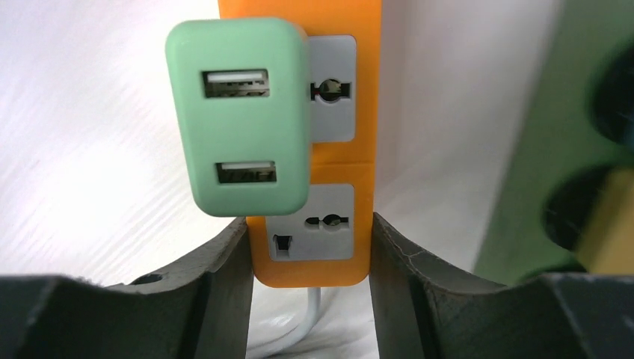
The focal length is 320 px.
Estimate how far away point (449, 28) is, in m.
0.13
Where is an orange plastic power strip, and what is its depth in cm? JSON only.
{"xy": [327, 16], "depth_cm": 9.6}
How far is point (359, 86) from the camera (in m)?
0.10
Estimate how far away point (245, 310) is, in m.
0.11
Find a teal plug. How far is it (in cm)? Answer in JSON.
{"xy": [238, 67], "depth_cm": 7.2}
